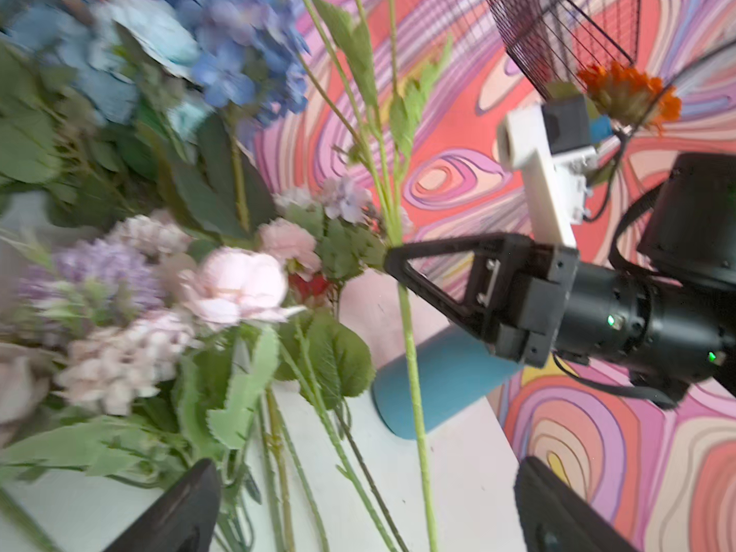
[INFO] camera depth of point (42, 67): 9.1 in
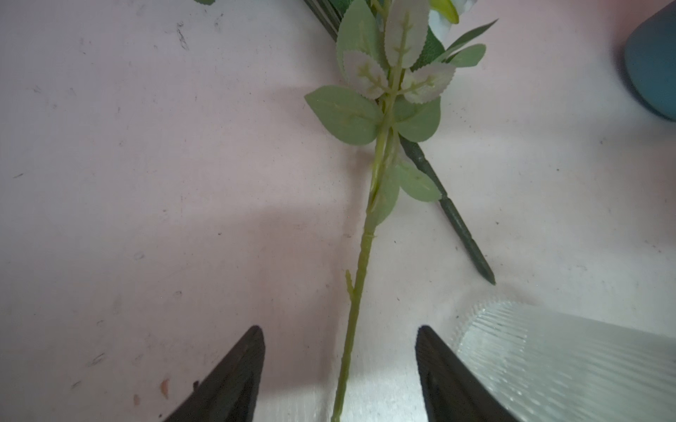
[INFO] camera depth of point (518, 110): 7.3 in
